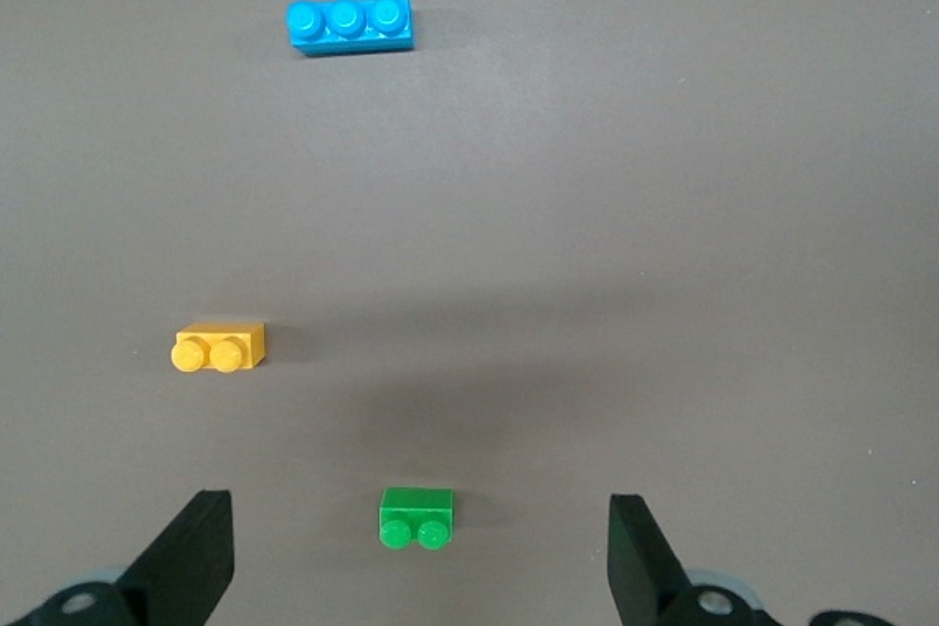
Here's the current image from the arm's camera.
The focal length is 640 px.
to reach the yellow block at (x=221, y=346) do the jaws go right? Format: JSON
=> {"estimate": false}
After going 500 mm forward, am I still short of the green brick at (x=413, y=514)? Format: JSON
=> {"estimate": false}
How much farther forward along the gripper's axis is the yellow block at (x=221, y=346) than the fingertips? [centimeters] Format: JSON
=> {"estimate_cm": 35.4}
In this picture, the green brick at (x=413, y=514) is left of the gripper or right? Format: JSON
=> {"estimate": "left"}
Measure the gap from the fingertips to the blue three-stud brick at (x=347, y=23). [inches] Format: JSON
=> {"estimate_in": 16.2}
